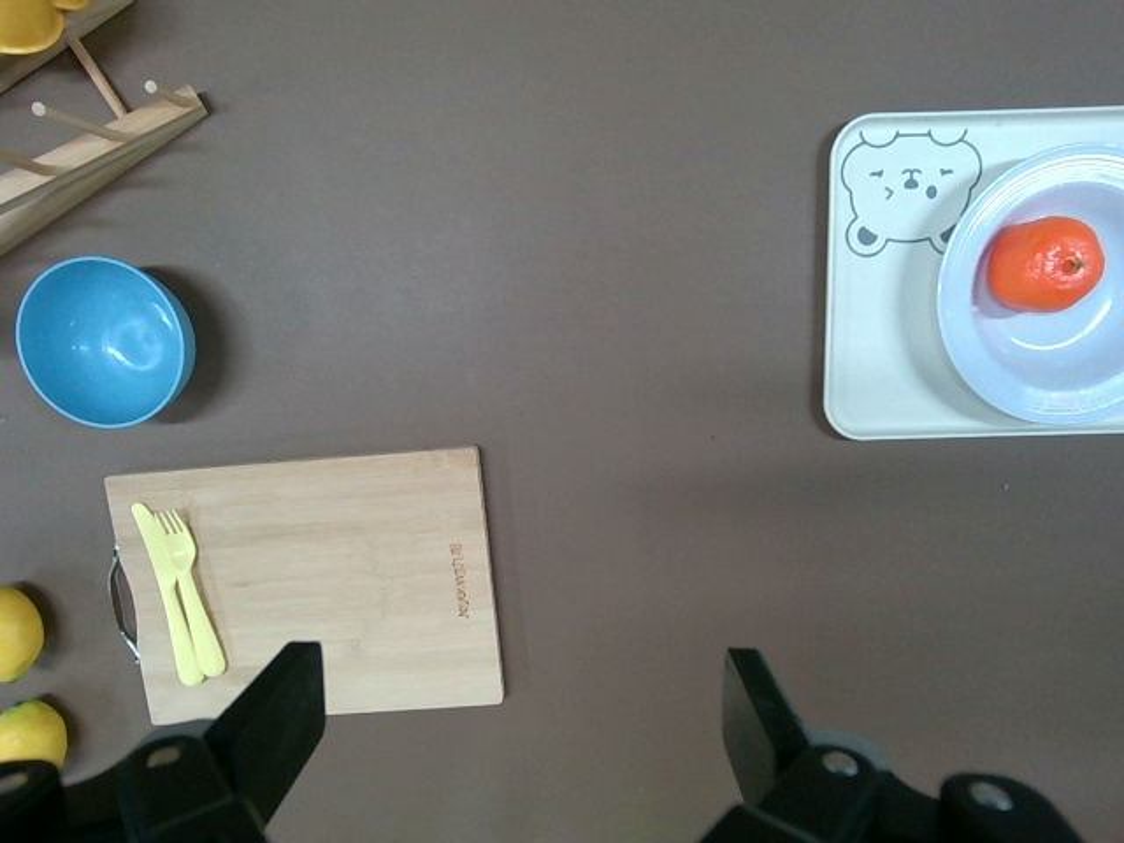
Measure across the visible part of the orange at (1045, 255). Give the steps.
Actual span ≈ 7.1 cm
Edges: (1045, 218), (1045, 311)
Span in the image = 311 - 218 = 93 px
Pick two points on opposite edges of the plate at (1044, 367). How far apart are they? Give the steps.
Actual span ≈ 21.4 cm
Edges: (1030, 158), (1030, 420)
Span in the image = 420 - 158 = 262 px
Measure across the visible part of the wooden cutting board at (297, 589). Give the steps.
Actual span ≈ 32.2 cm
Edges: (134, 603), (490, 574)
Span in the image = √((490 - 134)² + (603 - 574)²) = 357 px
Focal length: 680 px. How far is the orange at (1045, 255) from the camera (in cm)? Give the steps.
Depth = focal length × actual span / span in the image = 680 × 7.1 / 93 = 51.9 cm
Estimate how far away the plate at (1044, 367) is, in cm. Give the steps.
Depth = focal length × actual span / span in the image = 680 × 21.4 / 262 = 55.5 cm
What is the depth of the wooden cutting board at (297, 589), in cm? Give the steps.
Depth = focal length × actual span / span in the image = 680 × 32.2 / 357 = 61.3 cm
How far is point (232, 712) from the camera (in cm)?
11.8
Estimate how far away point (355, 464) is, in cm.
58.5
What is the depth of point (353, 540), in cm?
59.4
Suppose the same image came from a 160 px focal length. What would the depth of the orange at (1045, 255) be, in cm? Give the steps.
Depth = focal length × actual span / span in the image = 160 × 7.1 / 93 = 12.2 cm
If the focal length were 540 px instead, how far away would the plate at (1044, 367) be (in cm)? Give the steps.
Depth = focal length × actual span / span in the image = 540 × 21.4 / 262 = 44.1 cm
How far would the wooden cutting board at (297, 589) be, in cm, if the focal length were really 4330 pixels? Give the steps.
Depth = focal length × actual span / span in the image = 4330 × 32.2 / 357 = 390.5 cm
